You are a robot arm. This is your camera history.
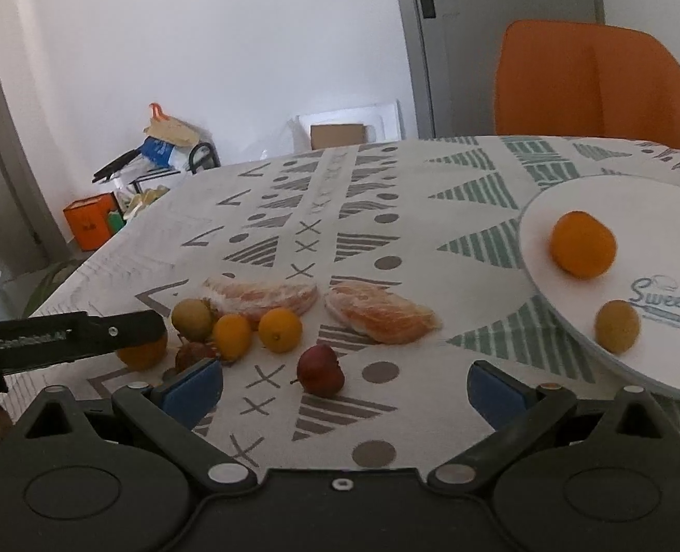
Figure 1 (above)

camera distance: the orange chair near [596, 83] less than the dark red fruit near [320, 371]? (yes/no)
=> no
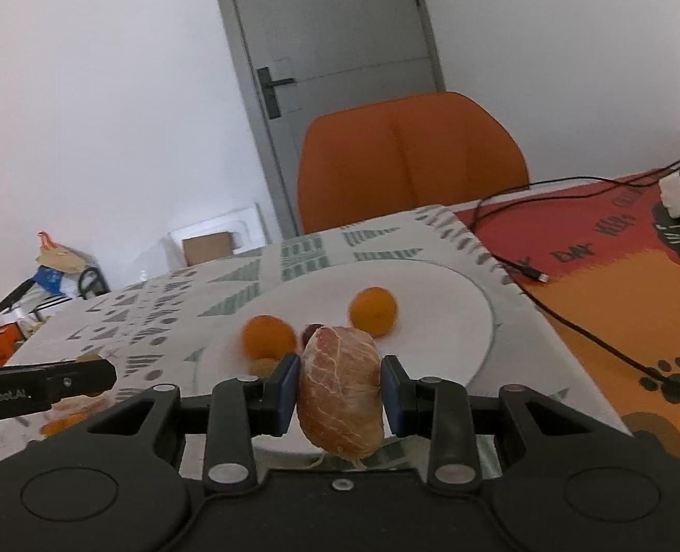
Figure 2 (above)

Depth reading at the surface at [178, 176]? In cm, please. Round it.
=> about 164 centimeters
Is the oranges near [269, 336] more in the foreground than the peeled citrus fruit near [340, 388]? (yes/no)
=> no
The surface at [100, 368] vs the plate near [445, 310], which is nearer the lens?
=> the surface at [100, 368]
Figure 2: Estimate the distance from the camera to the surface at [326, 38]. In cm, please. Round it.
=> about 145 centimeters
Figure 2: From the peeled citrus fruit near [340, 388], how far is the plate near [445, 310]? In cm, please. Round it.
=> about 18 centimeters
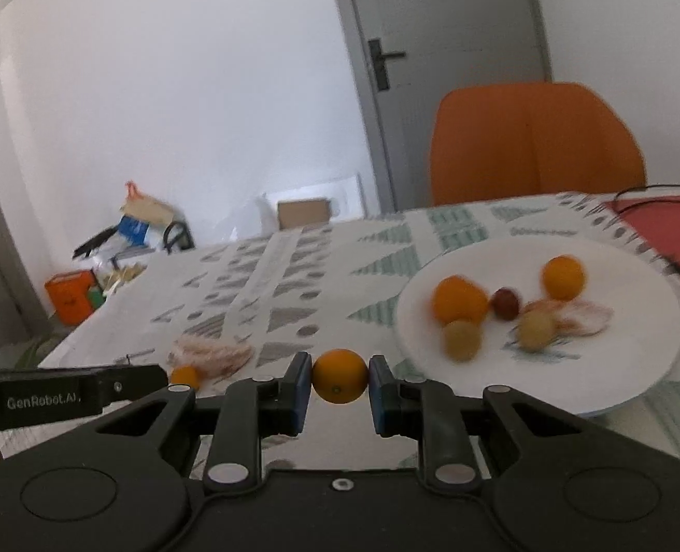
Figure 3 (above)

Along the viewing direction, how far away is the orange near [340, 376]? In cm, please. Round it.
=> about 12 centimeters
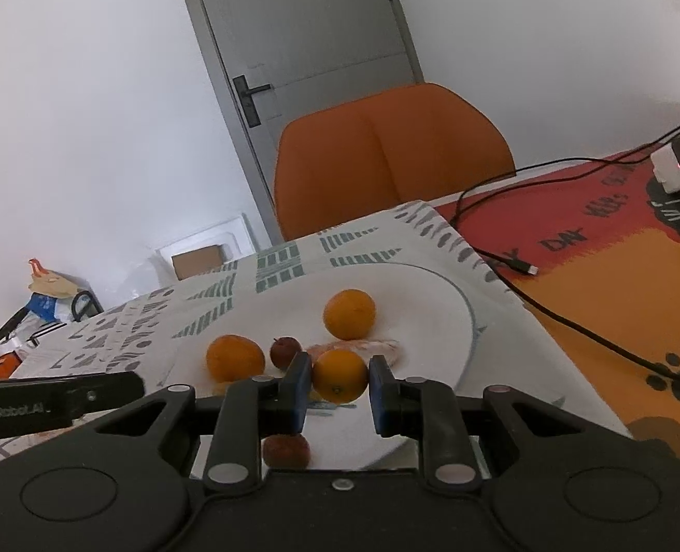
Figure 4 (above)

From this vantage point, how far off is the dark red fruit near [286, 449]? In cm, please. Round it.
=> about 18 centimeters
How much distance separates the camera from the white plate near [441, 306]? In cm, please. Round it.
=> about 24 centimeters
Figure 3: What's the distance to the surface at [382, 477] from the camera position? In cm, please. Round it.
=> about 6 centimeters
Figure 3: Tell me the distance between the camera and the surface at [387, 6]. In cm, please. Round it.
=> about 134 centimeters
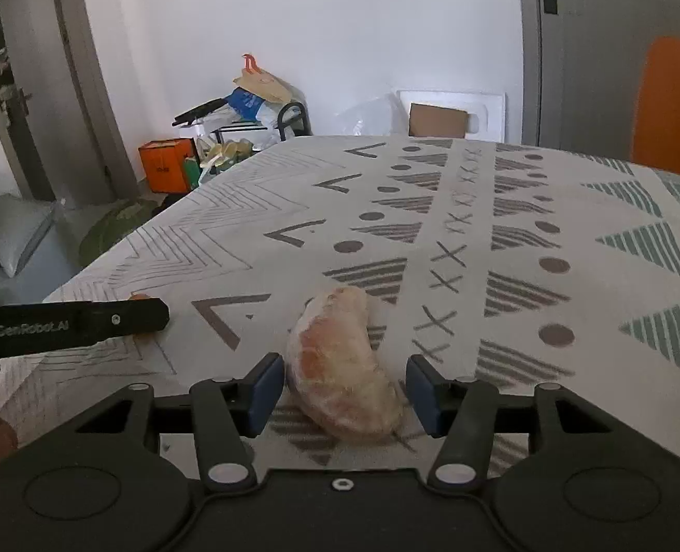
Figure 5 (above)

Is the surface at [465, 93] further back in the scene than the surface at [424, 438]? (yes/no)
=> yes
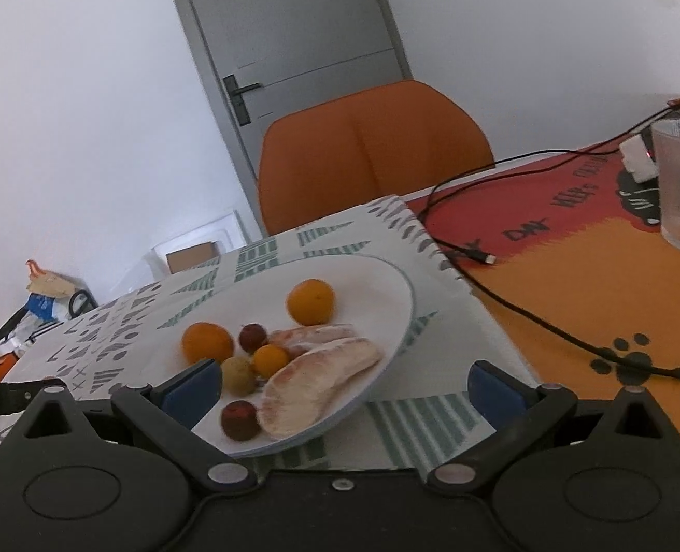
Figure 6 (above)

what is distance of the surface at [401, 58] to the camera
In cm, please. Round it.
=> about 153 centimeters
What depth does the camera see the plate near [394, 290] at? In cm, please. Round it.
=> about 26 centimeters
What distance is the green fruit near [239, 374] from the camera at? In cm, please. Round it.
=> about 25 centimeters
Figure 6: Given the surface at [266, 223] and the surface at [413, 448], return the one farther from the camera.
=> the surface at [266, 223]
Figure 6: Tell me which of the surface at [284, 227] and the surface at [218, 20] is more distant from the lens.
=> the surface at [218, 20]
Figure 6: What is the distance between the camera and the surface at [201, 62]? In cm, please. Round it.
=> about 141 centimeters
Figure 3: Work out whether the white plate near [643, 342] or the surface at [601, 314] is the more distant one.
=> the surface at [601, 314]
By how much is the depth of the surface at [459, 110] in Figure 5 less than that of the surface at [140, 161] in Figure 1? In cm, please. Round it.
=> 34 centimeters
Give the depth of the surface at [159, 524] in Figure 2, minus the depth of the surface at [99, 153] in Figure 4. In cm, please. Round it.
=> -145 centimeters
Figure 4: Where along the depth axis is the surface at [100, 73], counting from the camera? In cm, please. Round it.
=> about 134 centimeters
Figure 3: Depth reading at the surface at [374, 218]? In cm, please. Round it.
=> about 55 centimeters
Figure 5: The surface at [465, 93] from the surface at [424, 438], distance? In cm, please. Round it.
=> about 155 centimeters
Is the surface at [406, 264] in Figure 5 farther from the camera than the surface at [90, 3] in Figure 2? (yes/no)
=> no
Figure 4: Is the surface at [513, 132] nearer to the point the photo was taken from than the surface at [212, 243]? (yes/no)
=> yes
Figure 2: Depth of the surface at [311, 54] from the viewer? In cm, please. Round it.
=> about 147 centimeters
